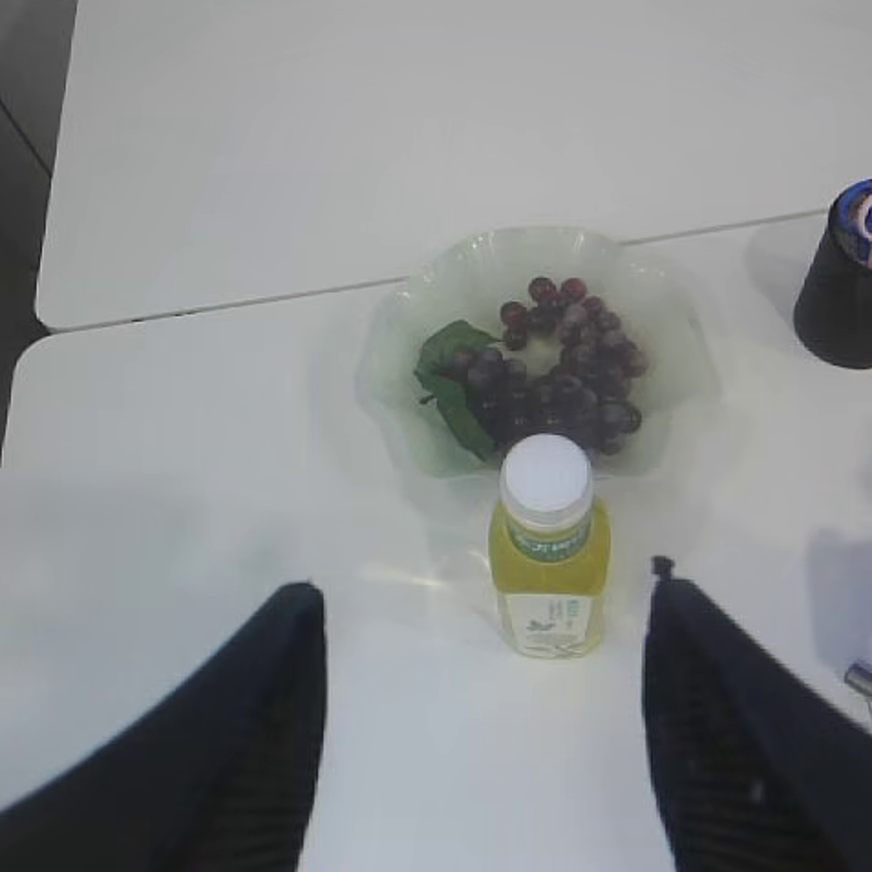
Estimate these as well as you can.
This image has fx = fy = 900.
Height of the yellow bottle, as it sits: 0.206 m
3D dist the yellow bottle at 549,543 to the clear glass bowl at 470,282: 0.294 m
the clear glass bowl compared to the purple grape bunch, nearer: the purple grape bunch
